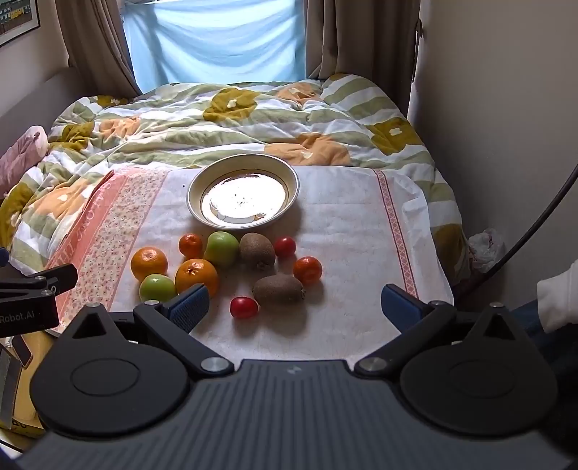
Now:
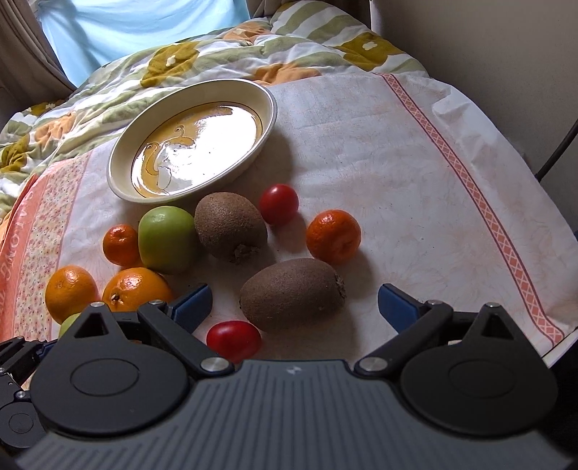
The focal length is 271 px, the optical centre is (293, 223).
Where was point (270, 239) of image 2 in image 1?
[275, 263]
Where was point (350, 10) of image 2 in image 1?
[392, 90]
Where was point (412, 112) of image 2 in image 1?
[386, 206]
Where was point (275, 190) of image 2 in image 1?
[284, 239]
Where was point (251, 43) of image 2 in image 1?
[301, 107]
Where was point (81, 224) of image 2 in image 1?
[157, 223]
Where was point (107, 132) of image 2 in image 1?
[167, 149]
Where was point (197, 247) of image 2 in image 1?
[237, 258]
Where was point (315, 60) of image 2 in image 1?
[347, 138]
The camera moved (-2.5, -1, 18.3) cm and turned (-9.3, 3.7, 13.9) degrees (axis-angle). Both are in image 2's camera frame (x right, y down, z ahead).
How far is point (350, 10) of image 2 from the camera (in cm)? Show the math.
Match in image 1: (392, 90)
Lens distortion: too large to triangulate
Depth by eye: about 102.0 cm
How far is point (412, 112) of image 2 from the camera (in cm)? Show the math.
Match in image 1: (386, 206)
Lens distortion: too large to triangulate
Depth by eye: about 28.5 cm
